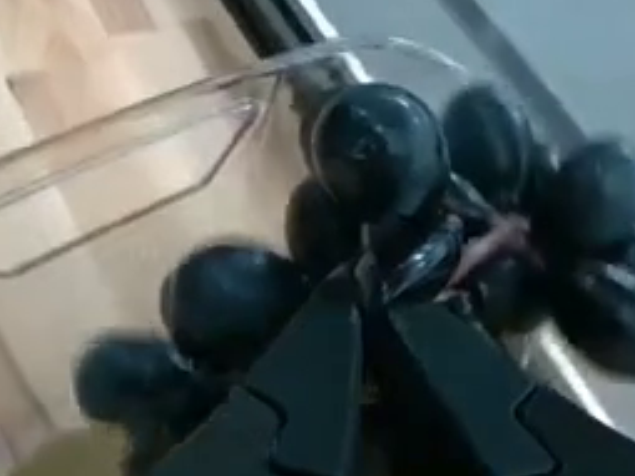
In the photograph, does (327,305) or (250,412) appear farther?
(327,305)

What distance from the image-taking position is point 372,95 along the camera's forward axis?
0.129m

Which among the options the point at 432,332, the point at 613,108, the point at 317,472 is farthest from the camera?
the point at 613,108

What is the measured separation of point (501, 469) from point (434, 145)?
2.90 inches

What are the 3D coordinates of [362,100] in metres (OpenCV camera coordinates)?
(0.007, -0.022, 0.128)

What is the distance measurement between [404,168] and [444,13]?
67.04 inches

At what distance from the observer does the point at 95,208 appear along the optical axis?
268 millimetres

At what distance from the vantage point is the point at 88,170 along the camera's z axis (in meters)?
0.274

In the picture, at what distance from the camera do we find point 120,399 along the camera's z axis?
126 millimetres

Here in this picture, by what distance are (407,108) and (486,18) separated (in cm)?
175.1

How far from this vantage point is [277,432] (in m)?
0.067

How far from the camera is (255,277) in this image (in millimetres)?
123

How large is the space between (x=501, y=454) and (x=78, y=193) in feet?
0.745

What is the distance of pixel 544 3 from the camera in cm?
186.9

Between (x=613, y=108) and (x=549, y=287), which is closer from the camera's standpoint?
(x=549, y=287)

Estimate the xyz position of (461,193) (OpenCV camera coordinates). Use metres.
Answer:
(0.023, -0.007, 0.131)

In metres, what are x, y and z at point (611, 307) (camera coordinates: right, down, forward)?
(0.045, 0.010, 0.125)

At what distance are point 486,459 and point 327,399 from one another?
0.015 m

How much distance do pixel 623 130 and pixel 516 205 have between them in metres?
1.718

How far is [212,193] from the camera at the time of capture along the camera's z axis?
28.5 centimetres

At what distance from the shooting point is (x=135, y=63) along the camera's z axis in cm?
30.4

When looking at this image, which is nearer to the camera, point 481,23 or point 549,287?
point 549,287

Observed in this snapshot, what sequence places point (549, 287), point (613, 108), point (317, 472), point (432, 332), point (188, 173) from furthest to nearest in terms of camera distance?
point (613, 108) > point (188, 173) > point (549, 287) > point (432, 332) > point (317, 472)
